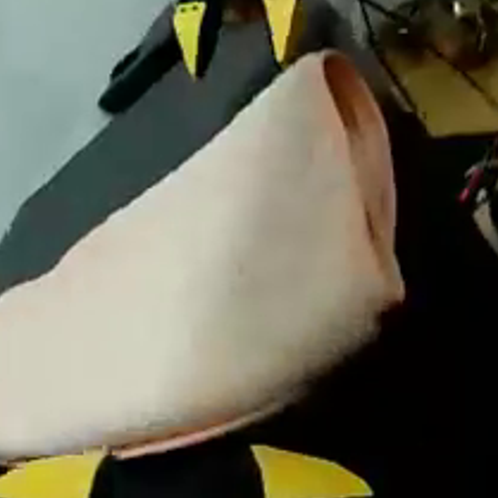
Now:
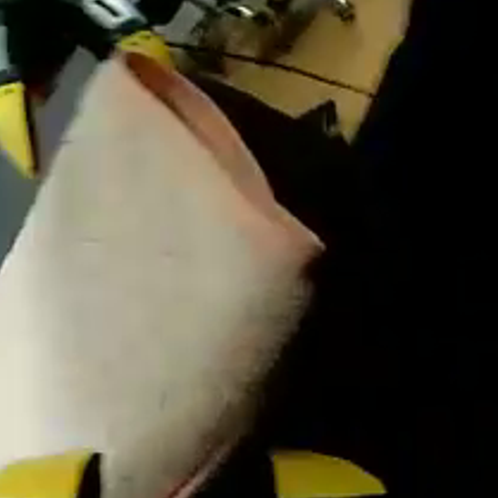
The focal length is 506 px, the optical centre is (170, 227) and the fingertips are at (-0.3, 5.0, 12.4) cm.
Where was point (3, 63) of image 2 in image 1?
out of view
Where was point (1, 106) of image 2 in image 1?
[186, 20]
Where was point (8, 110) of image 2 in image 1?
[190, 24]
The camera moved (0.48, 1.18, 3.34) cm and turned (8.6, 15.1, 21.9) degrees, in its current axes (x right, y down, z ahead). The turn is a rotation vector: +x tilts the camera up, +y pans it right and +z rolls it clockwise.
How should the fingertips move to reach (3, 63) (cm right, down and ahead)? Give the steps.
In image 1: out of view, so can't triangulate
Depth ≈ 26.5 cm
Right of the camera ≈ -9.4 cm
Down from the camera ≈ -9.3 cm
From the fingertips = (right, down, depth) − fingertips = (-9.4, -9.3, 26.5) − (-0.3, 5.0, 12.4) = (-9.1, -14.3, 14.1) cm
Between the fingers? no
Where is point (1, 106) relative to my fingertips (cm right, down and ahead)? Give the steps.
In image 1: (186, 20)
Lens distortion: too large to triangulate
Depth ≈ 25.1 cm
Right of the camera ≈ -8.9 cm
Down from the camera ≈ -6.4 cm
From the fingertips = (right, down, depth) − fingertips = (-8.9, -6.4, 25.1) − (-0.3, 5.0, 12.4) = (-8.6, -11.4, 12.7) cm
Between the fingers? no
